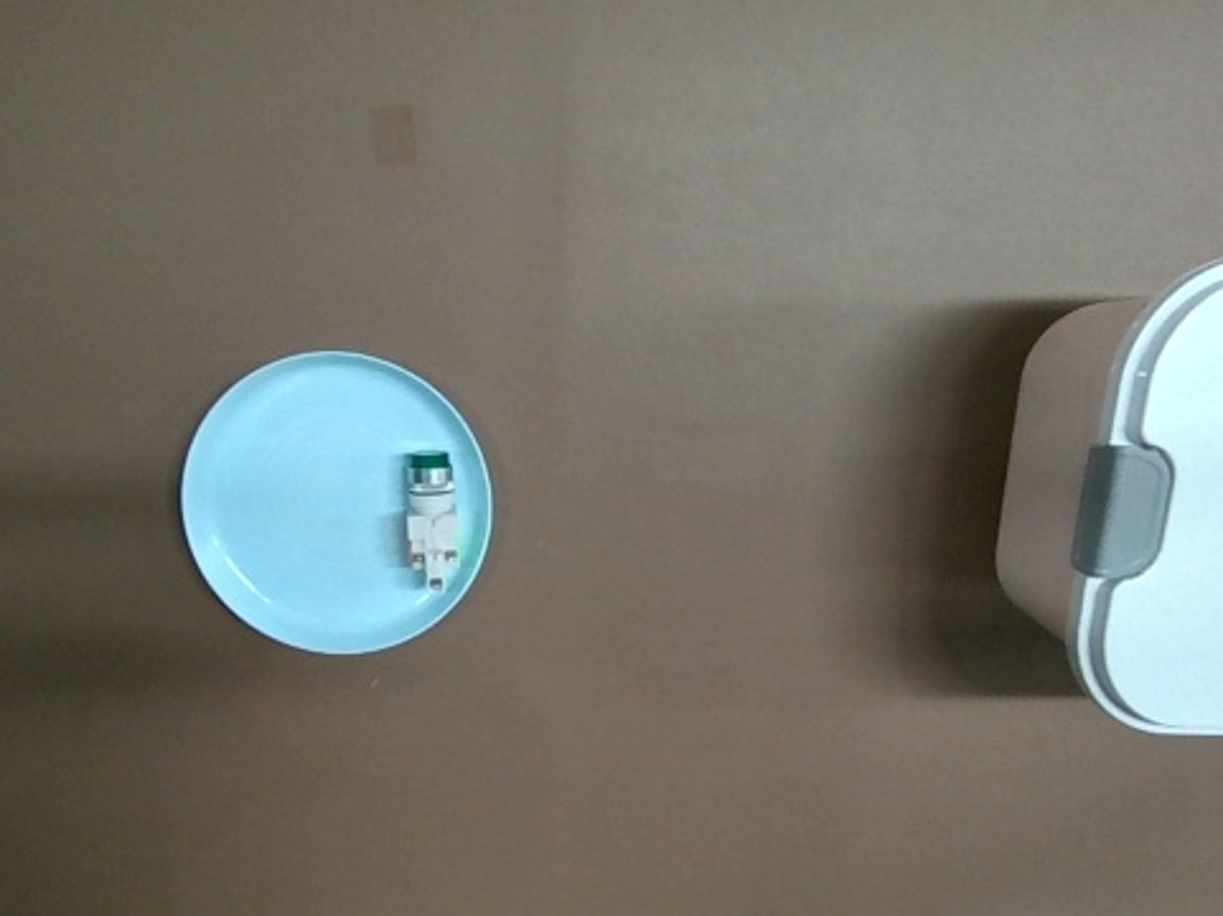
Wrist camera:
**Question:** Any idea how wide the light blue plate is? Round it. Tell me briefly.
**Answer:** Around 19 cm, I'd say.

